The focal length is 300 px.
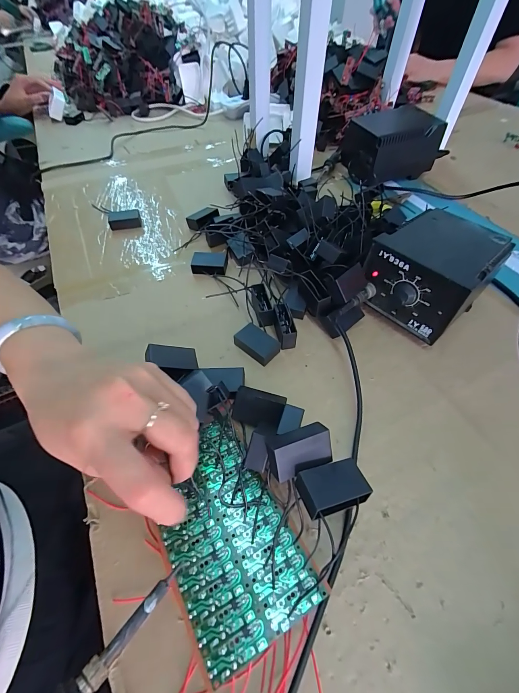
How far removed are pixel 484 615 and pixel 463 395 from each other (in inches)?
7.24

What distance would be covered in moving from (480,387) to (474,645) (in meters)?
0.221

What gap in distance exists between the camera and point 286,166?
1.851ft

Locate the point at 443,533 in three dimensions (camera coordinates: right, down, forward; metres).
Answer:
(0.151, 0.153, 0.247)

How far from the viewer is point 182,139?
28.95 inches

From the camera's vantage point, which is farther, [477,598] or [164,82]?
[164,82]

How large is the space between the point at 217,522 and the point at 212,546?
0.63 inches

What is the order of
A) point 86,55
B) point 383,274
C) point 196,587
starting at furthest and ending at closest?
point 86,55, point 383,274, point 196,587

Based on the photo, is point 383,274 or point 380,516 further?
point 383,274

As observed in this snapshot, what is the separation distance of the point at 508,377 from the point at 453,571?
0.710 ft

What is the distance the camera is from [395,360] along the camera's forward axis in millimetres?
348

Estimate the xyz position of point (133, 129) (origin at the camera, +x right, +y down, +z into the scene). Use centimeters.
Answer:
(-32.2, -55.2, 76.6)

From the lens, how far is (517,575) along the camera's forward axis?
0.749ft

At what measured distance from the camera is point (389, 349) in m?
0.358

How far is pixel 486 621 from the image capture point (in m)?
0.214

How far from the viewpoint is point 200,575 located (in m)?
0.219

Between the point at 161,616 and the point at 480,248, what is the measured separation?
44.9 centimetres

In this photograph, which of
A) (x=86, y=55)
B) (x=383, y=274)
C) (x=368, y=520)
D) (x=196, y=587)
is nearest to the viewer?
(x=196, y=587)

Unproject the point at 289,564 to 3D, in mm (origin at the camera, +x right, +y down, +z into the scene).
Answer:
(22, 162, 224)

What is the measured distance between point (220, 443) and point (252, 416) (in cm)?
3.9

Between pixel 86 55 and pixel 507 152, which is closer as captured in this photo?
pixel 507 152

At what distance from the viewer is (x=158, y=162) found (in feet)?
2.150

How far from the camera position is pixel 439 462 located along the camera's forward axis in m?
0.277
